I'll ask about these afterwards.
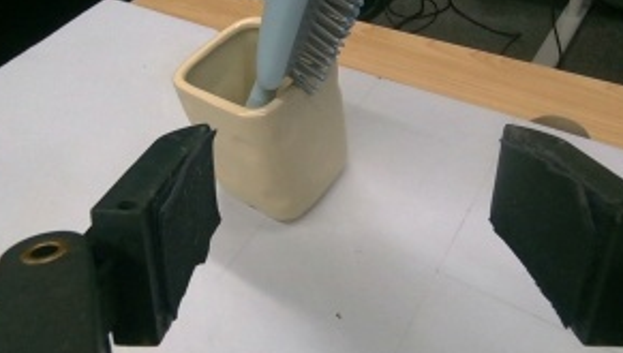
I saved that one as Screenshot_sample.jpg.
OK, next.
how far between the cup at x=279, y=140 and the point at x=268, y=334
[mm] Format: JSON {"value_mm": 116}
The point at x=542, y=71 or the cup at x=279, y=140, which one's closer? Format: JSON {"value": "cup at x=279, y=140"}
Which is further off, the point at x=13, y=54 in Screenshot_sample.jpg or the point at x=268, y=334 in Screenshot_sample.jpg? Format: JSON {"value": "point at x=13, y=54 in Screenshot_sample.jpg"}
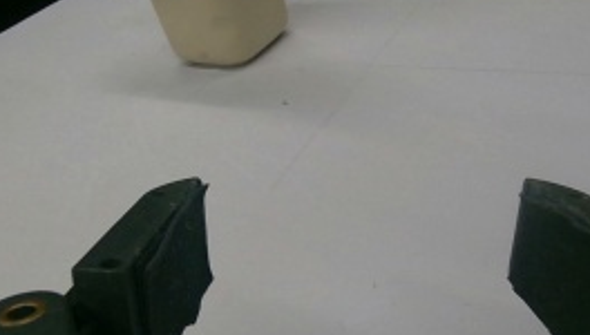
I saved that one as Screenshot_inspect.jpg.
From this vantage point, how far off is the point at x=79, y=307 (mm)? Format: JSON {"value_mm": 70}
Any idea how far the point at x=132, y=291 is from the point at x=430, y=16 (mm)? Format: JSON {"value_mm": 362}
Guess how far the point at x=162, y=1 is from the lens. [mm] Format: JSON {"value_mm": 371}
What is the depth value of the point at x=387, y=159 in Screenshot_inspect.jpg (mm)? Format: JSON {"value_mm": 254}
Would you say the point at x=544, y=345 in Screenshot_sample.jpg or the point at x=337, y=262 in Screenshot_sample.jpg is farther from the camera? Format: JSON {"value": "point at x=337, y=262 in Screenshot_sample.jpg"}
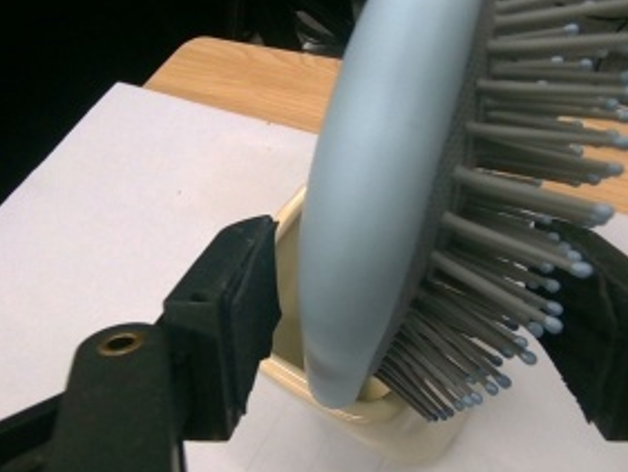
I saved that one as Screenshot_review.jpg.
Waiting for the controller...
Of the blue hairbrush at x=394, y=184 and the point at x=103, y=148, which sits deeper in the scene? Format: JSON {"value": "point at x=103, y=148"}
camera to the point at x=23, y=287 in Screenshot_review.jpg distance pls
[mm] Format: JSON {"value_mm": 384}
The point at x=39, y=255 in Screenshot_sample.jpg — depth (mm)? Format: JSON {"value_mm": 69}
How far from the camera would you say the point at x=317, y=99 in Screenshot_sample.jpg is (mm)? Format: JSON {"value_mm": 270}
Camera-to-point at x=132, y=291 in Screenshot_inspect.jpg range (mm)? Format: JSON {"value_mm": 70}
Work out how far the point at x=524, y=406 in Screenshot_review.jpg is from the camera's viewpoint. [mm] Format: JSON {"value_mm": 223}
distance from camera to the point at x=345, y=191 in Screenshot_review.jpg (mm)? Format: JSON {"value_mm": 71}
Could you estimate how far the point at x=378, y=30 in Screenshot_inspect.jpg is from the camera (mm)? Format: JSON {"value_mm": 382}
